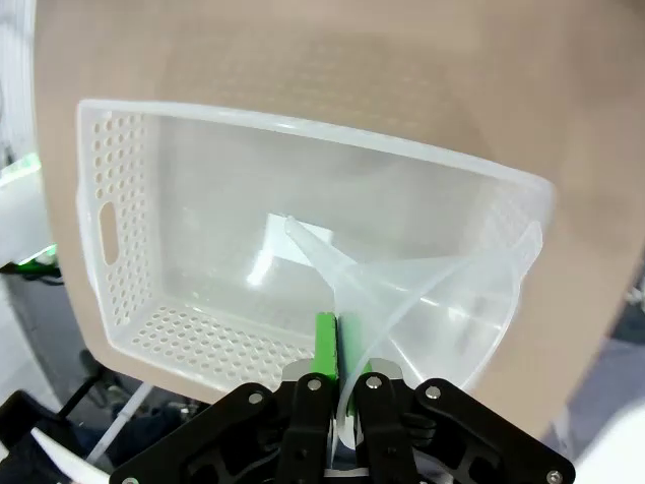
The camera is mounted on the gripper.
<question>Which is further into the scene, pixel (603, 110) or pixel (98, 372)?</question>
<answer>Pixel (98, 372)</answer>
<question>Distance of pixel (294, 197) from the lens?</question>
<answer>27.2 cm</answer>
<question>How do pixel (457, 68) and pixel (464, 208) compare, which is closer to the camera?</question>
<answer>Pixel (457, 68)</answer>
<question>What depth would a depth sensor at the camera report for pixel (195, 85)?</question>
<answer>25.1 cm</answer>
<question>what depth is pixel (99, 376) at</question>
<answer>186.9 cm</answer>
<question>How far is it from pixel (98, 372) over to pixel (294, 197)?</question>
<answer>227.3 cm</answer>
